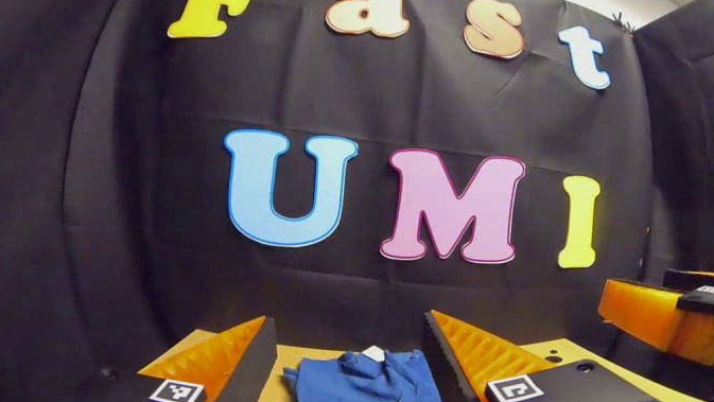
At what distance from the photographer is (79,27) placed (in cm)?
58.1

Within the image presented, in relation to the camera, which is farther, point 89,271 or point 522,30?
point 522,30

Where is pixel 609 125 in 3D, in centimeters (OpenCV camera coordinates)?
(94.6, -28.9, 97.7)

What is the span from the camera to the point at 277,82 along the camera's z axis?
33.03 inches

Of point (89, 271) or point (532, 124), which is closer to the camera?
point (89, 271)

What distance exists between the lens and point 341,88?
0.863m

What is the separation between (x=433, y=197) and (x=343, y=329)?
0.478 meters

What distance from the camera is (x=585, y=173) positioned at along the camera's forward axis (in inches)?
37.75

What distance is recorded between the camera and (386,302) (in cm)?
89.1

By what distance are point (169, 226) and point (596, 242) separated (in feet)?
4.436

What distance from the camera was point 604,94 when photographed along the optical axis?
3.228ft

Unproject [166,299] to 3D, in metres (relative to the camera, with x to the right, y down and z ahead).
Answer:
(-0.541, 0.335, 0.829)

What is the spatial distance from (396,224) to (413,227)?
0.047 m

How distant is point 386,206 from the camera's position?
0.881 metres

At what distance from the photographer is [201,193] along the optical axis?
2.709 ft

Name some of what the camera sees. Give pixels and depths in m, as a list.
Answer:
- blue garment (366, 387): 0.657 m

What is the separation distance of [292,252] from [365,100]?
19.63 inches
